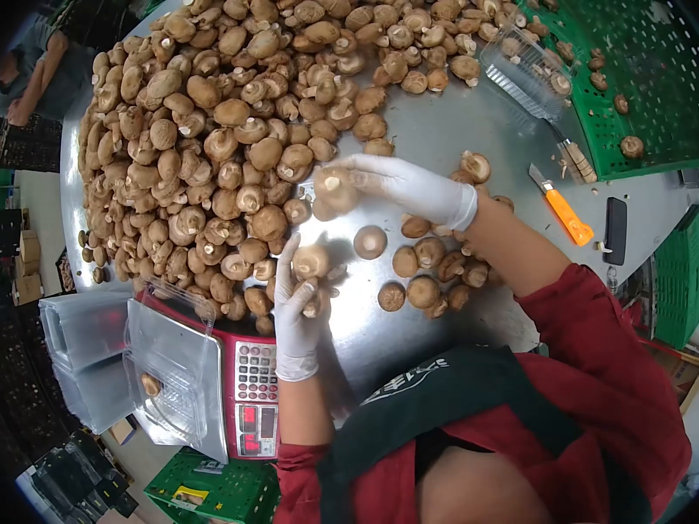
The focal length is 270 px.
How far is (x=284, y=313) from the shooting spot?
0.318 meters

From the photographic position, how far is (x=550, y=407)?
0.158 m

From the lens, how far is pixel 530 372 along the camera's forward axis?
0.208 m

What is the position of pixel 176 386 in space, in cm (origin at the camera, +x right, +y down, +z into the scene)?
(-29.4, 21.1, 34.9)

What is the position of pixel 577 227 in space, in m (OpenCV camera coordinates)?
(0.404, -0.059, 0.347)

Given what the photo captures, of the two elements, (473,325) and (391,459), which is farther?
(473,325)

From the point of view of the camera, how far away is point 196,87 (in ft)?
0.791

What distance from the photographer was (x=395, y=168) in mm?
257

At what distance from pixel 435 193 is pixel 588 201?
15.59 inches

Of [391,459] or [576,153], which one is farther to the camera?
[576,153]

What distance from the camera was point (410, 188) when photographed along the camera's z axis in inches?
9.60

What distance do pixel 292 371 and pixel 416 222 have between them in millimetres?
260

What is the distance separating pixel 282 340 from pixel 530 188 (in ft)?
1.484

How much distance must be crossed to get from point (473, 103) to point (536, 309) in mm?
338

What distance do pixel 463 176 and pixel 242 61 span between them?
1.210ft

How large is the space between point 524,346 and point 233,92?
62.7 cm

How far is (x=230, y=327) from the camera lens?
430mm

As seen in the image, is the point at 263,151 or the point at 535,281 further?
the point at 263,151

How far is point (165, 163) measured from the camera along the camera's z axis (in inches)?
10.60

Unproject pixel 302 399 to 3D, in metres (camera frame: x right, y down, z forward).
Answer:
(-0.066, 0.188, 0.330)

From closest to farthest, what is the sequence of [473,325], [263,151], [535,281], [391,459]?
[391,459] < [535,281] < [263,151] < [473,325]

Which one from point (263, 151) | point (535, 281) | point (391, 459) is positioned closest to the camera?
point (391, 459)

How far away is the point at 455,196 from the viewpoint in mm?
245
